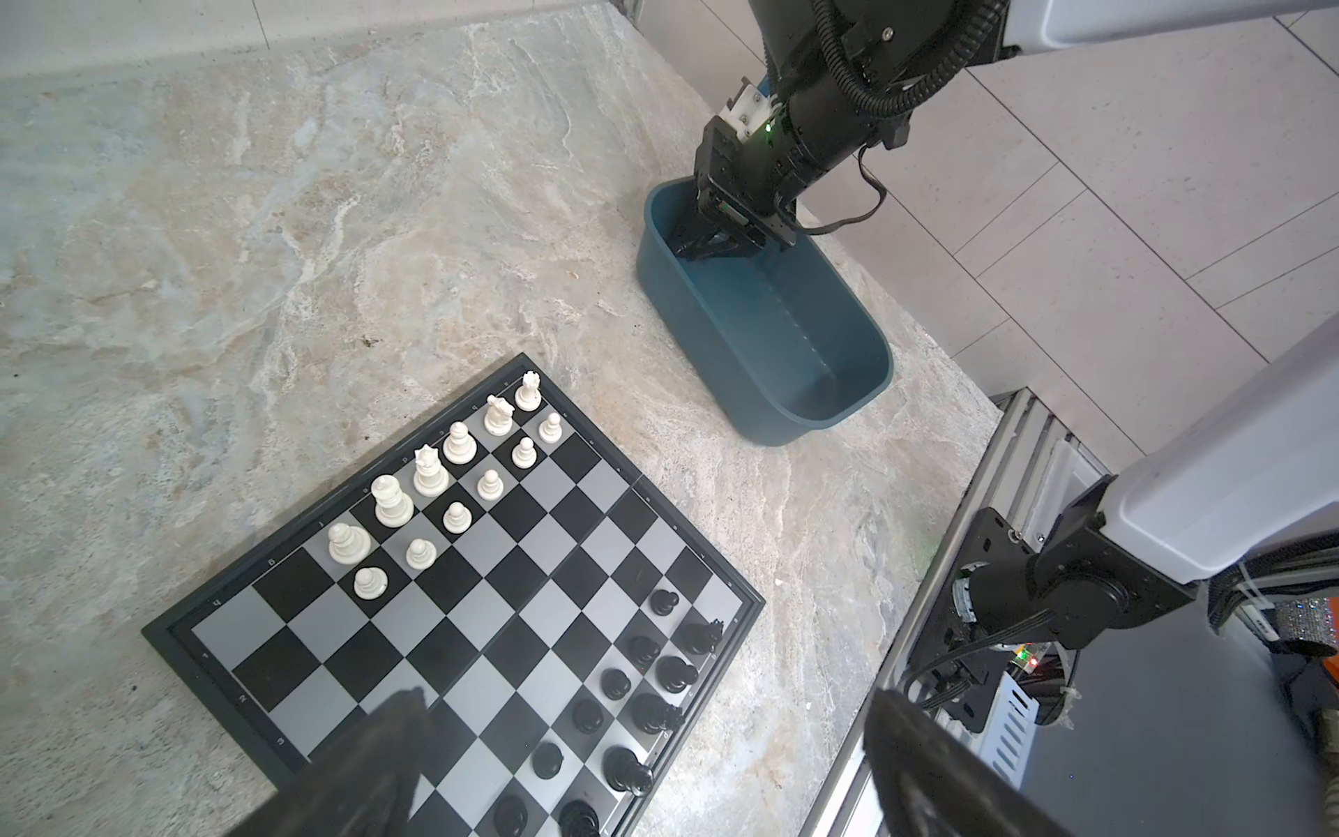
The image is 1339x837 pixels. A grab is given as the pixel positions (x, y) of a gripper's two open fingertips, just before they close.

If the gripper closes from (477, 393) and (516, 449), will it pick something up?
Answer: Yes

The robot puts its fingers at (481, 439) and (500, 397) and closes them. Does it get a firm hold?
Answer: Yes

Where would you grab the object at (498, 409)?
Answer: [[489, 446], [506, 395]]

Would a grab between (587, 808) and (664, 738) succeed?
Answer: Yes

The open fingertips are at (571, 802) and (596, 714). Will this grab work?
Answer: No

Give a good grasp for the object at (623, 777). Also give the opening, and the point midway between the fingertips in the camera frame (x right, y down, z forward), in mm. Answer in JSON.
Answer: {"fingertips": [[612, 730], [646, 815]], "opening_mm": 44, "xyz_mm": [-9, 168, 258]}

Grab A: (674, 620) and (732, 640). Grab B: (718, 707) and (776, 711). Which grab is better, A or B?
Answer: A

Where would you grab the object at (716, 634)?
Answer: [[665, 626], [739, 648]]

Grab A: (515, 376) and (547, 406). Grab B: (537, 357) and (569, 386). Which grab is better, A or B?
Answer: A

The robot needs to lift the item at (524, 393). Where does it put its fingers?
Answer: [[506, 388], [554, 400]]

